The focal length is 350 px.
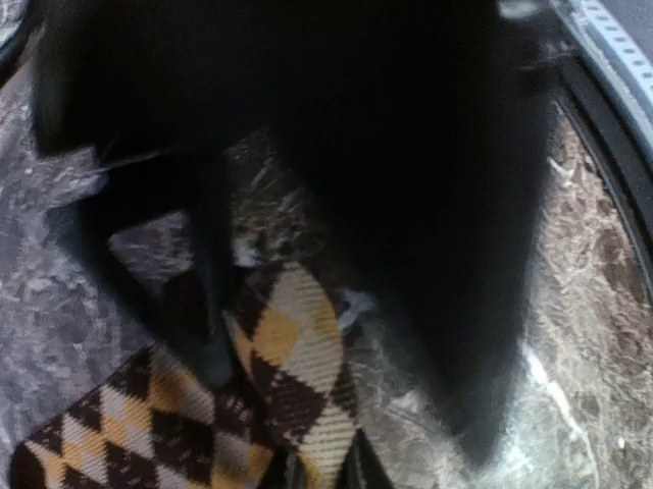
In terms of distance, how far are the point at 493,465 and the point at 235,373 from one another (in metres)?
0.102

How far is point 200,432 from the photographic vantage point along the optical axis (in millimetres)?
109

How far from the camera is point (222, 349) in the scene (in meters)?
0.114

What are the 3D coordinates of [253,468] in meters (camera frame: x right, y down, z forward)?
(-0.023, 0.078, 0.104)

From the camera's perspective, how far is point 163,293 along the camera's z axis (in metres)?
0.120

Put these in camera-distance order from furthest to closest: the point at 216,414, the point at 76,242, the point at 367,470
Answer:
the point at 216,414 > the point at 76,242 > the point at 367,470

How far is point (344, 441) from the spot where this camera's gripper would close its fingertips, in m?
0.019

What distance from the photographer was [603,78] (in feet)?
0.435

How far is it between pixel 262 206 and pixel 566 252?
0.402 feet

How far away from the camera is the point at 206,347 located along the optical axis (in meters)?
0.112

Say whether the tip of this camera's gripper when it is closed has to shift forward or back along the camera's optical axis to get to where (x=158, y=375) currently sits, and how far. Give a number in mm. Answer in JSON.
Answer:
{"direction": "forward", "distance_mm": 22}

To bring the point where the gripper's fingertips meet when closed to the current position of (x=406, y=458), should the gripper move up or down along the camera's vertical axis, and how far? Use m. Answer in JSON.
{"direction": "down", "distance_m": 0.021}

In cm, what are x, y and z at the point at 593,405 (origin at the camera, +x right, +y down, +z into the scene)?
(11.3, 6.6, 10.3)

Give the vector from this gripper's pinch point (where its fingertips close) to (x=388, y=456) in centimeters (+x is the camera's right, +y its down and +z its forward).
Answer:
(2.2, 2.0, 1.3)

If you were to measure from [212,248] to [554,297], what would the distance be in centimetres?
12.8

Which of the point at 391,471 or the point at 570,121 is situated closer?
the point at 391,471

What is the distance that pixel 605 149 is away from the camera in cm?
12.6

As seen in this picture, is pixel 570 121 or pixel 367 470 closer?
pixel 367 470

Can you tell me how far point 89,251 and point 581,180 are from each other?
0.626 ft

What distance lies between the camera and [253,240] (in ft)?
0.407

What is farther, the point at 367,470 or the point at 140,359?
the point at 140,359

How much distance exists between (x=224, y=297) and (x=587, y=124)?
180 millimetres

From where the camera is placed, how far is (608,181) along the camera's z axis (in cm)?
12.3

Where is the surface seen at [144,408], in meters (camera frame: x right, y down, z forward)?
(-0.065, 0.061, 0.111)

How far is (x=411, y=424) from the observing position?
0.353ft

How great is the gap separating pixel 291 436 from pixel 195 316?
0.187 ft

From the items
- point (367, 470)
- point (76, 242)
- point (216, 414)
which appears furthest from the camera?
point (216, 414)
